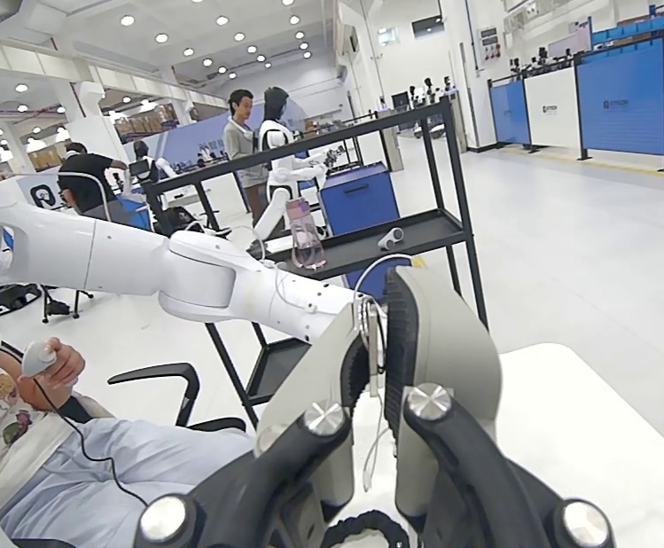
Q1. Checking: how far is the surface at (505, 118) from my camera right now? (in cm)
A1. 581.1 cm

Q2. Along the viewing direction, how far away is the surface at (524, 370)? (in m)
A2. 0.731 m

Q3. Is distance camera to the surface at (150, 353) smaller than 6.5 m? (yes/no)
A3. Yes

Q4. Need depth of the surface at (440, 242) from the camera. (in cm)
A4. 114.3 cm

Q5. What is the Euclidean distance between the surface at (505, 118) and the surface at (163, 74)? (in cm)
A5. 523.3 cm

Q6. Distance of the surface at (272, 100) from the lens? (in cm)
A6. 348.2 cm

